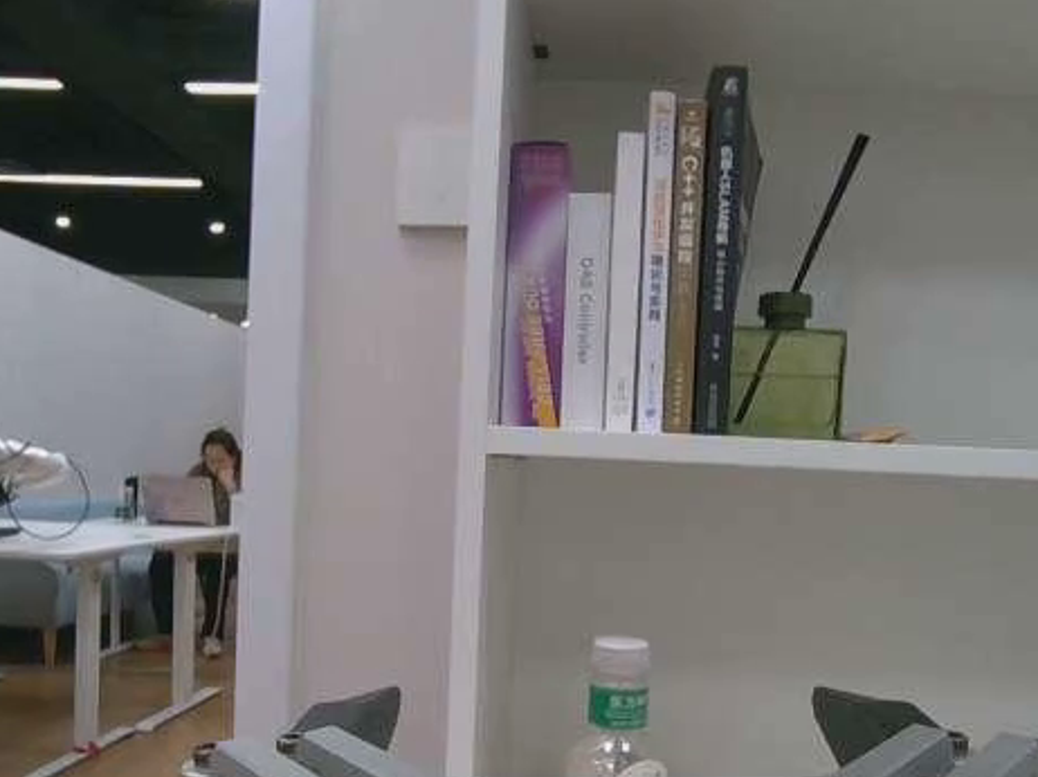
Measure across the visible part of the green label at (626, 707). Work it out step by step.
Real size ≈ 4.0 cm
Edges: (589, 707), (648, 707)
Size in pixels = 648 - 589 = 59 px
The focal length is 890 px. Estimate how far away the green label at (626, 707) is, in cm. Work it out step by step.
Distance = focal length × real size / size in pixels = 890 × 4.0 / 59 = 60.3 cm
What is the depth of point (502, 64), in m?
0.558
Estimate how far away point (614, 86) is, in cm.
78.7
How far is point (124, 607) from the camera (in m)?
4.370
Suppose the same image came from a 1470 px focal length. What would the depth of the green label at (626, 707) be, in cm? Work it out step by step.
Distance = focal length × real size / size in pixels = 1470 × 4.0 / 59 = 99.7 cm
